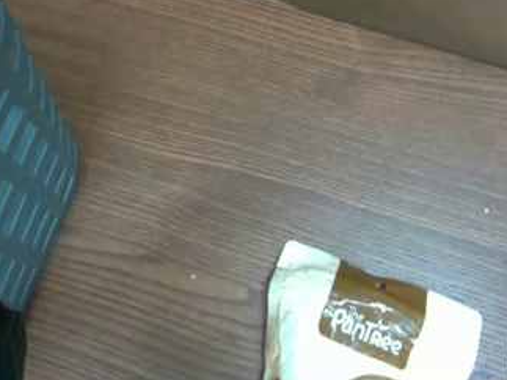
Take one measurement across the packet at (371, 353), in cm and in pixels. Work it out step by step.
Physical size ~ 14.8 cm
Opposite edges: (267, 336), (471, 370)
Apparent size = sqrt((471 - 267)**2 + (370 - 336)**2) = 207 px
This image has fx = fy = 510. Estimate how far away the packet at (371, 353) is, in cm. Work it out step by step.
Distance from the camera = focal length * physical size / apparent size = 510 * 14.8 / 207 = 36.5 cm
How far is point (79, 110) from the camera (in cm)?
44.0
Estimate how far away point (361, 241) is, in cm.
40.4
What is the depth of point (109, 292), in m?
0.386
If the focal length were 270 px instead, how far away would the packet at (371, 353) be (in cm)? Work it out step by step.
Distance from the camera = focal length * physical size / apparent size = 270 * 14.8 / 207 = 19.3 cm
